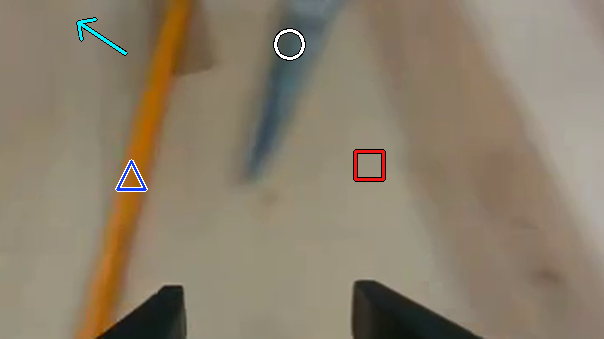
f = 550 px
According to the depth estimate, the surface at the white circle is 6.8 inches from the camera.
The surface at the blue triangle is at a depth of 6.1 inches.
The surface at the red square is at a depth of 6.2 inches.
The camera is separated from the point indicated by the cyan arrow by 7.1 inches.
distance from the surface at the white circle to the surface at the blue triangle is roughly 2.5 inches
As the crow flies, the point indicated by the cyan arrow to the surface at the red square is 4.3 inches.
